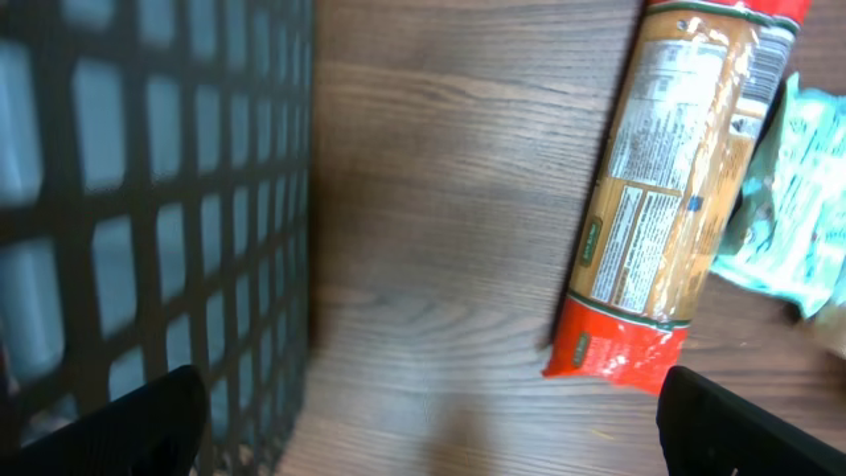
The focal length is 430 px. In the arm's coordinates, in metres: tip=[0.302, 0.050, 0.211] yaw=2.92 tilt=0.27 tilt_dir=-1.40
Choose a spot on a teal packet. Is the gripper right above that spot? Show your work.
Teal packet: pixel (783, 245)
Where the gripper would land: (455, 224)
Error right in the image ≈ 0.201 m
Error up in the image ≈ 0.000 m
Image right, in the arm's axes = (cos(yaw), sin(yaw)) = (cos(2.92), sin(2.92)) = (-0.976, 0.220)
Image up, in the arm's axes = (-sin(yaw), cos(yaw)) = (-0.220, -0.976)
Move = error right × image right + error up × image up = 0.201 × (-0.976, 0.220) + 0.000 × (-0.220, -0.976) = (-0.196, 0.044) m
Goal = tip + move = (0.302, 0.050) + (-0.196, 0.044) = (0.106, 0.094) m
Distance to move = √((-0.196)² + 0.044²) = 0.201 m
Lined up (within 0.02 m)? 0.201 ≥ 0.02, so no
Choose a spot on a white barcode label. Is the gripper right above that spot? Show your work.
White barcode label: pixel (771, 52)
Where the gripper would land: (455, 224)
Error right in the image ≈ 0.173 m
Error up in the image ≈ 0.109 m
Image right, in the arm's axes = (cos(yaw), sin(yaw)) = (cos(2.92), sin(2.92)) = (-0.976, 0.220)
Image up, in the arm's axes = (-sin(yaw), cos(yaw)) = (-0.220, -0.976)
Move = error right × image right + error up × image up = 0.173 × (-0.976, 0.220) + 0.109 × (-0.220, -0.976) = (-0.193, -0.068) m
Goal = tip + move = (0.302, 0.050) + (-0.193, -0.068) = (0.109, -0.018) m
Distance to move = √((-0.193)² + (-0.068)²) = 0.205 m
Lined up (within 0.02 m)? 0.205 ≥ 0.02, so no
